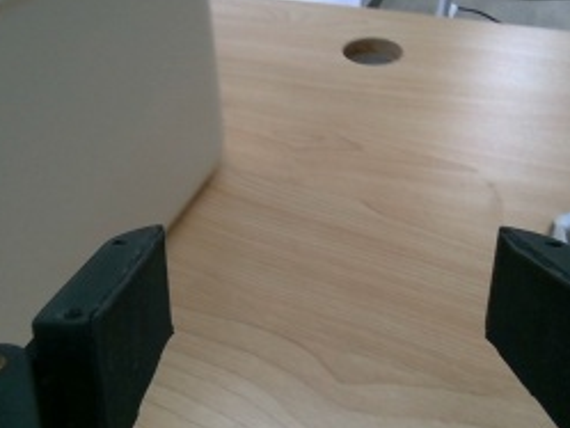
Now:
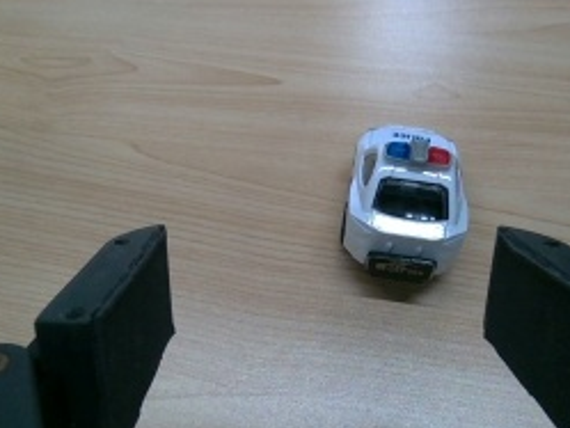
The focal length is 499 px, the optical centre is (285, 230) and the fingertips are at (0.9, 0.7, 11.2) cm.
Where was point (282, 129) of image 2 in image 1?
[482, 205]
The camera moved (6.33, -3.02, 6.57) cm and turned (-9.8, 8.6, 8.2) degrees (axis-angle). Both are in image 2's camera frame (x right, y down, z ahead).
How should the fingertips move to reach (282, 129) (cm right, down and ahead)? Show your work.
Match in image 1: (482, 205)
Lens distortion: small
With the camera's turn undone = (482, 205) rotated by (9.8, -8.6, -8.2) degrees = (392, 99)
Shift in x = 392 - 282 = 110 px
Pixels from centre = 392 - 285 = 107 px
Depth = (focal length * move right - pixels from centre * move ahead) / shift = (499 * 6.33 - 107 * 6.57) / 110 = (3158.67 - 702.99) / 110 = 2455.68 / 110 = 22.3 cm
Right of the camera = (x - centre x) * depth / focal length = (282 - 285) * 22.3 / 499 = -0.1 cm
Down from the camera = (y - centre y) * depth / focal length = (129 - 230) * 22.3 / 499 = -4.5 cm
Offset = (right, down, depth) - fingertips = (-0.1, -4.5, 22.3) - (0.9, 0.7, 11.2) = (-1.0, -5.2, 11.1) cm
If I closed now, would that point be between the fingertips? no
